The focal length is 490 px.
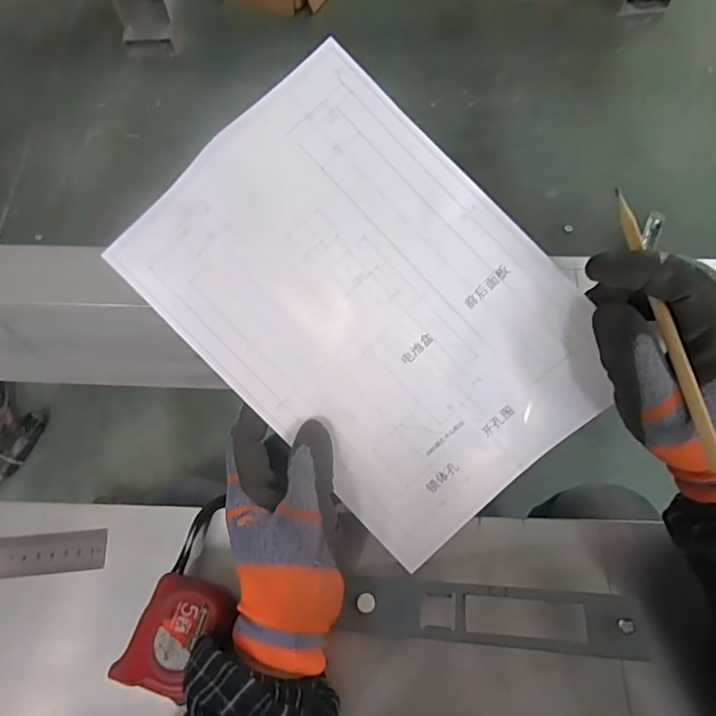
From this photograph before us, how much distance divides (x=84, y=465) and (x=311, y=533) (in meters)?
0.895

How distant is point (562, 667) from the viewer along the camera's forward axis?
32.3 cm

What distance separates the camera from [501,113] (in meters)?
1.405

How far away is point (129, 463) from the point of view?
3.275 ft

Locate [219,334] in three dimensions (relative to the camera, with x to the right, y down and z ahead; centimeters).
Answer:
(-9.2, -1.5, 33.1)

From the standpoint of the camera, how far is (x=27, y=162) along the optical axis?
1.332 meters

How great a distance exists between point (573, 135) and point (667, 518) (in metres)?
1.257

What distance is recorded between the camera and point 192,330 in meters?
0.327

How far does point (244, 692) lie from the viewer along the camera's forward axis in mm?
255

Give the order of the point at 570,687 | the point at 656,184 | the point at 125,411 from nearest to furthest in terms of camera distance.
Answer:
1. the point at 570,687
2. the point at 125,411
3. the point at 656,184

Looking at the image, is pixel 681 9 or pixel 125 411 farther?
pixel 681 9

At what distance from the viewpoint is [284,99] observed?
32.6cm

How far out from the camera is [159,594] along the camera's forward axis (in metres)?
0.324

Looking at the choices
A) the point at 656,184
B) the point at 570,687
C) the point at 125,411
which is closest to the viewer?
the point at 570,687

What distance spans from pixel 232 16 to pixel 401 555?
178.6 centimetres

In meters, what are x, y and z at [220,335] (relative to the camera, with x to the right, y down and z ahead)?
(-0.092, -0.015, 0.331)

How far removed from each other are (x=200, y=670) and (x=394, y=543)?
0.455 feet

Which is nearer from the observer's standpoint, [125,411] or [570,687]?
[570,687]

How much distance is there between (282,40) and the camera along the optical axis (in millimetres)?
1583

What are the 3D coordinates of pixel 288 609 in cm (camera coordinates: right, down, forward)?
(-4.0, 14.5, 27.9)

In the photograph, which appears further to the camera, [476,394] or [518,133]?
[518,133]

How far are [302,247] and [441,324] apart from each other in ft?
0.344

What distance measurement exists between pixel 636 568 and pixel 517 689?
12.1 centimetres
